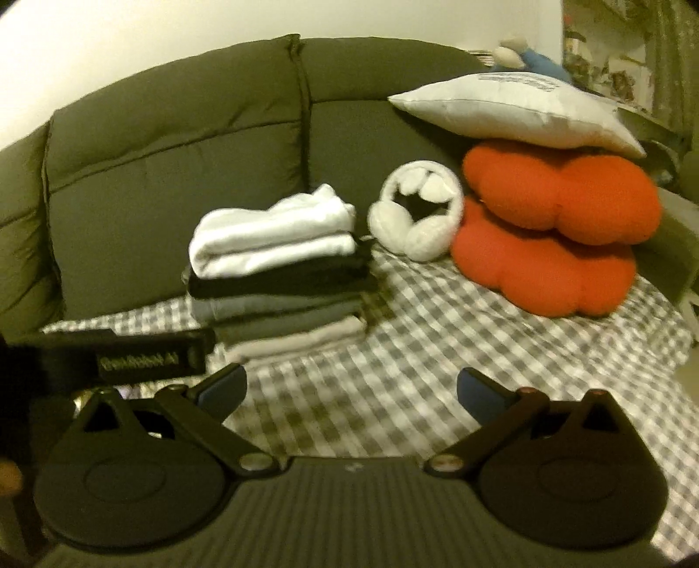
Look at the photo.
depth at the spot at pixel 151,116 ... 17.7 in.
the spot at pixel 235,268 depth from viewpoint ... 12.1 in.
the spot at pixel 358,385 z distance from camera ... 14.7 in.
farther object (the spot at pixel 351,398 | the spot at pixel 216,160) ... The spot at pixel 216,160.
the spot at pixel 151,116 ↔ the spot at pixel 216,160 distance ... 6.7 in.
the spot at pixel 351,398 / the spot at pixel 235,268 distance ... 7.6 in.
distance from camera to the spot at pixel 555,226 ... 14.9 in.
